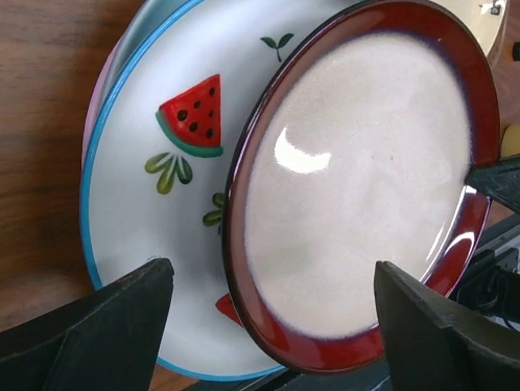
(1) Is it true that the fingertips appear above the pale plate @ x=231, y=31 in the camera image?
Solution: no
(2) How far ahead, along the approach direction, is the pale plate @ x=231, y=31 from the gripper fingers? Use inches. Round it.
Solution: 3
